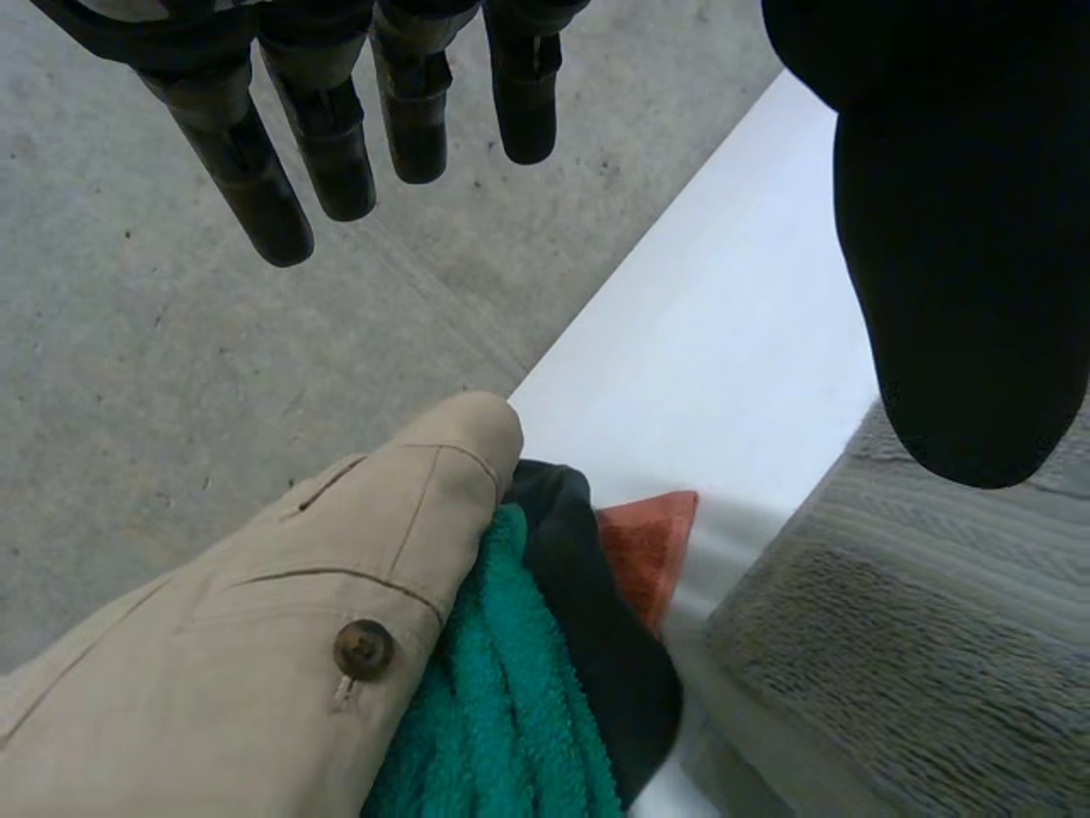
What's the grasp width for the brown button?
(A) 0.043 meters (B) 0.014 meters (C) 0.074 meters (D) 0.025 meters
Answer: B
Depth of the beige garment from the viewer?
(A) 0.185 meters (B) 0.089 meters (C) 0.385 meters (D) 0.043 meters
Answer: A
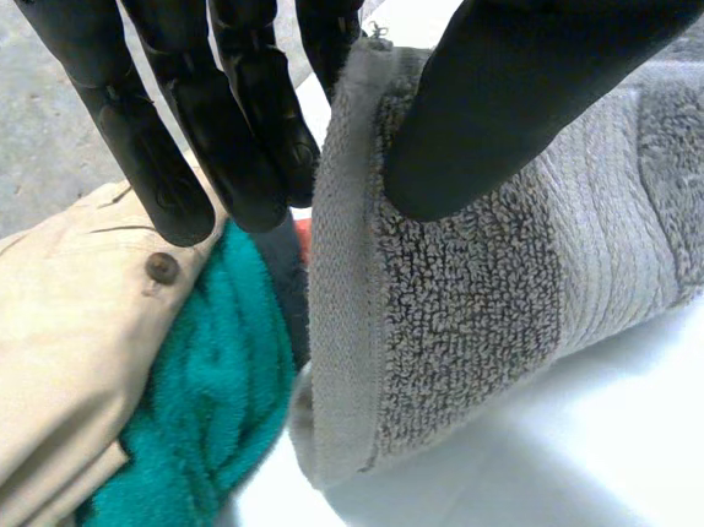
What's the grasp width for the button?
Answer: 0.015 meters
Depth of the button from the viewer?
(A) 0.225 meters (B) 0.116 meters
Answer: A
